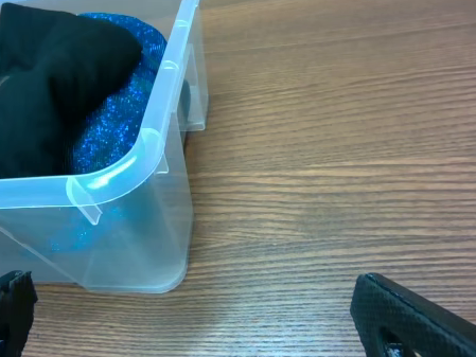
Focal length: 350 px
[request] Give me the side offset to the container located at (72, 225), measured from the fingertips. In metres, please.
[reply] For the container located at (72, 225): 0.060 metres to the left.
[request] remaining end effector advance to the container located at (72, 225)? In metres, please.
[reply] Roughly 0.071 metres.
